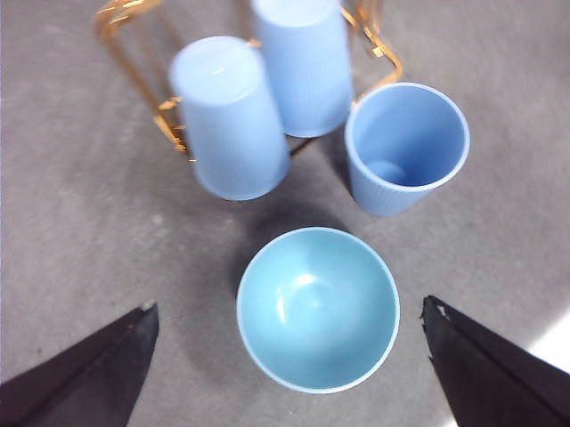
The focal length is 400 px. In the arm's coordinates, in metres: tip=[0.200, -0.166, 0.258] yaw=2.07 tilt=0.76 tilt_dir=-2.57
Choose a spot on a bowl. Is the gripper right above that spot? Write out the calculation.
Bowl: pixel (319, 304)
Where the gripper would land: (313, 357)
Gap right in the image ≈ 0.006 m
Gap up in the image ≈ 0.044 m
Image right, in the arm's axes = (cos(yaw), sin(yaw)) = (cos(2.07), sin(2.07)) = (-0.479, 0.878)
Image up, in the arm's axes = (-sin(yaw), cos(yaw)) = (-0.878, -0.479)
Move = gap right × image right + gap up × image up = 0.006 × (-0.479, 0.878) + 0.044 × (-0.878, -0.479) = (-0.042, -0.016) m
Target = tip + move = (0.200, -0.166) + (-0.042, -0.016) = (0.158, -0.182) m
Distance to move = √((-0.042)² + (-0.016)²) = 0.045 m
Lined up (within 0.02 m)? 0.045 ≥ 0.02, so no
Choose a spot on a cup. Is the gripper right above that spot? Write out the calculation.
Cup: pixel (230, 115)
Where the gripper would land: (313, 357)
Gap right in the image ≈ -0.047 m
Gap up in the image ≈ 0.138 m
Image right, in the arm's axes = (cos(yaw), sin(yaw)) = (cos(2.07), sin(2.07)) = (-0.479, 0.878)
Image up, in the arm's axes = (-sin(yaw), cos(yaw)) = (-0.878, -0.479)
Move = gap right × image right + gap up × image up = -0.047 × (-0.479, 0.878) + 0.138 × (-0.878, -0.479) = (-0.099, -0.107) m
Target = tip + move = (0.200, -0.166) + (-0.099, -0.107) = (0.101, -0.273) m
Distance to move = √((-0.099)² + (-0.107)²) = 0.146 m
Lined up (within 0.02 m)? 0.146 ≥ 0.02, so no
